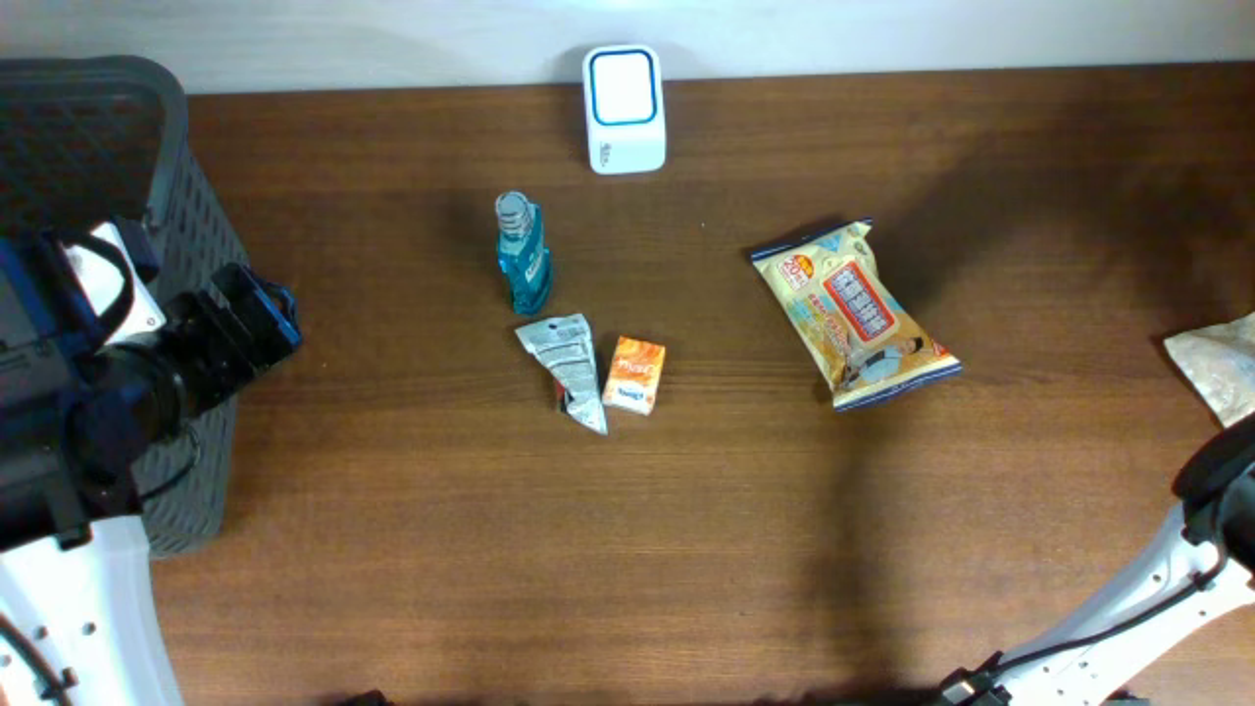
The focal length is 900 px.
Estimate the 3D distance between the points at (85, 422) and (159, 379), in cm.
11.1
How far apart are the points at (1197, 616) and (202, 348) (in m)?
0.67
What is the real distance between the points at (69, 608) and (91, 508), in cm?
4.2
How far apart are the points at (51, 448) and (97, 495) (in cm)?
2.7
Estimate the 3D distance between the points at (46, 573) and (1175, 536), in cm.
64.6
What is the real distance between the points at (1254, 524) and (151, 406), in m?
0.66
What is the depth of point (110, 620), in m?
0.38
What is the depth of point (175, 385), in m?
0.51
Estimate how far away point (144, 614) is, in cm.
40.7
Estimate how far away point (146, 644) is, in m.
0.40
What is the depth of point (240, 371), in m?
0.55
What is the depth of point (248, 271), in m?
0.56
